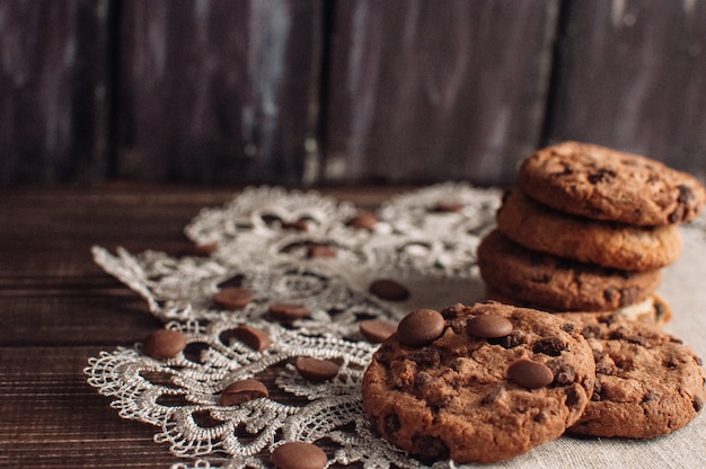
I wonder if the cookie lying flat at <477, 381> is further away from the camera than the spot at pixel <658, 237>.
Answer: no
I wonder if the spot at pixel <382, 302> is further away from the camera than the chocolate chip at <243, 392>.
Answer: yes
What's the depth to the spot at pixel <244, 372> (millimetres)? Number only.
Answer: 373
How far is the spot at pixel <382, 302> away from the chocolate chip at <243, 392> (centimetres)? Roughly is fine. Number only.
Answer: 8
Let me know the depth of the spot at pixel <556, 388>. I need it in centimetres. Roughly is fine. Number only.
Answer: 33
